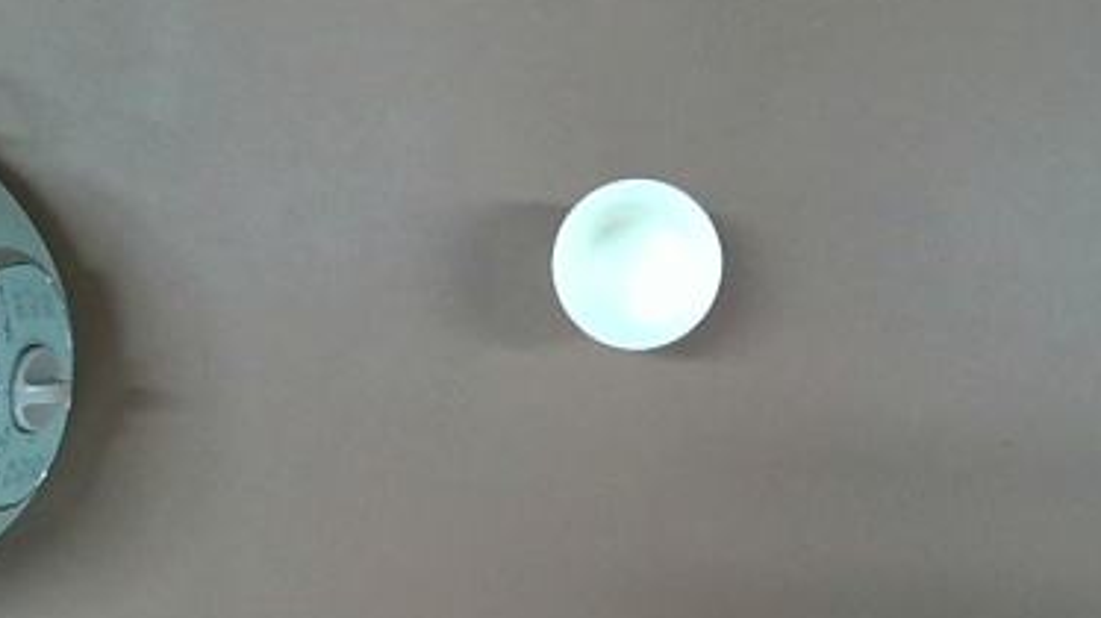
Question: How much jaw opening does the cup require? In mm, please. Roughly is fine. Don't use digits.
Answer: seventy-seven millimetres

